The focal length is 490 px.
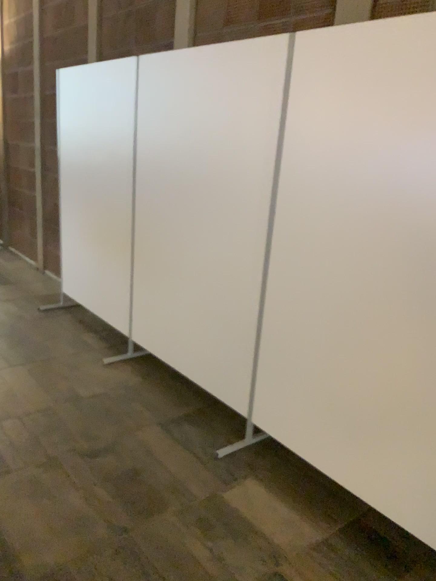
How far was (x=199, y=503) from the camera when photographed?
2086mm

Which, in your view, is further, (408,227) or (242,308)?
(242,308)

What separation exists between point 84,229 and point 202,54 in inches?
71.5

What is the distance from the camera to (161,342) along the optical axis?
310 cm

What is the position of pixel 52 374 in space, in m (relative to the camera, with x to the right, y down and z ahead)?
(-1.06, 0.54, 3.10)

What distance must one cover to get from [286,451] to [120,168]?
204cm

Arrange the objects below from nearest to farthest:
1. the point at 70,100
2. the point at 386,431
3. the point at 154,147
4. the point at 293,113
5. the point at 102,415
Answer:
the point at 386,431
the point at 293,113
the point at 102,415
the point at 154,147
the point at 70,100

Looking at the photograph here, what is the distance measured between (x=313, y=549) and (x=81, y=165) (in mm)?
2989

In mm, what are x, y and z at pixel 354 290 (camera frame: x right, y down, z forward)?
(526, 7, 1905)

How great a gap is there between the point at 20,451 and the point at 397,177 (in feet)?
6.74

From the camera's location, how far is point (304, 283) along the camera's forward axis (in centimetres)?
211

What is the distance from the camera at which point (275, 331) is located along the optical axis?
7.50 feet

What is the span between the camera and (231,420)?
2734 millimetres

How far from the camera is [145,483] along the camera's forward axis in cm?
218

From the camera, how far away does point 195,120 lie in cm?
255

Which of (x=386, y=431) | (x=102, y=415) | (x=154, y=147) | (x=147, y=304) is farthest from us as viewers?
(x=147, y=304)

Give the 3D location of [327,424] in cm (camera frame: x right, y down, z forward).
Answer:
(46, 58, 210)

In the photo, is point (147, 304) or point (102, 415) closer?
point (102, 415)

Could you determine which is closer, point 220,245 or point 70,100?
point 220,245

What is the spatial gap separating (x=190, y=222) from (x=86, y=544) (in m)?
1.61

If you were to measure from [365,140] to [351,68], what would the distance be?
275 millimetres

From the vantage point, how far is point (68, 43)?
4293 millimetres

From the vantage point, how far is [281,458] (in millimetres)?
2416
